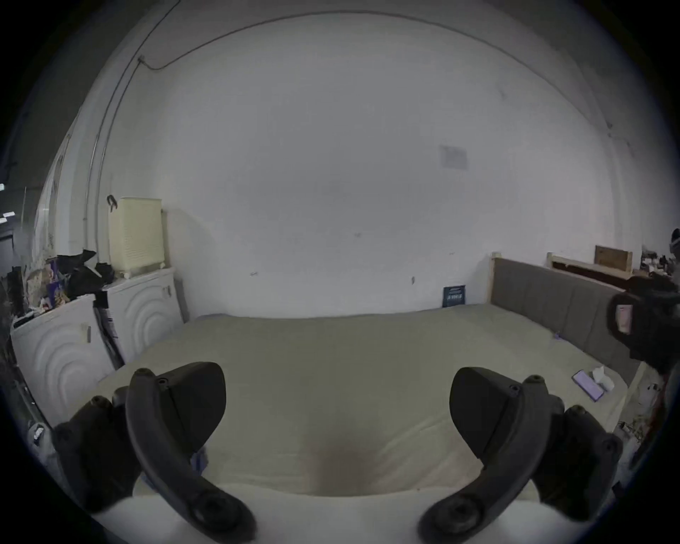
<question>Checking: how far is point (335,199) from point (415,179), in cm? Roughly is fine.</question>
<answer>51</answer>
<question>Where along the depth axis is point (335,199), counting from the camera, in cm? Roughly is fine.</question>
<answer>110</answer>
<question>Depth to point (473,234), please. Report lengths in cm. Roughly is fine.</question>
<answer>114</answer>
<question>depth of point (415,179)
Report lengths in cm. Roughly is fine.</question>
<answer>108</answer>
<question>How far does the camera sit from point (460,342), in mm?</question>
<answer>744</answer>
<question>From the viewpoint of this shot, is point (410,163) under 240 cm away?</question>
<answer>Yes.</answer>
